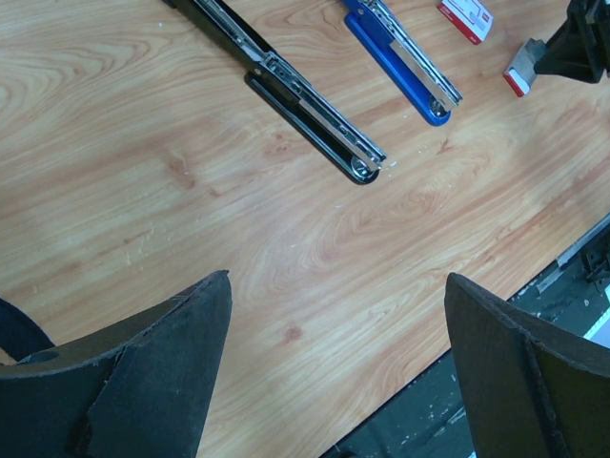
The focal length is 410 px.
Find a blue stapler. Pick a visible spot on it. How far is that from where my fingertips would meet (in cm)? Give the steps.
Where the fingertips would meet: at (337, 281), depth ≈ 14.9 cm
Blue stapler: at (427, 88), depth ≈ 43.2 cm
Forward = object depth − fingertip depth = 43.2 − 14.9 = 28.3 cm
Right of the fingertips ≈ 9.2 cm
Down from the fingertips ≈ -16.9 cm
Straight-line distance = √(forward² + right² + down²) = √(28.3² + 9.2² + (-16.9)²) = 34.2 cm
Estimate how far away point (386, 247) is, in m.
0.42
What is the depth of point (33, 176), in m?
0.28
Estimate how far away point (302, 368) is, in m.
0.38
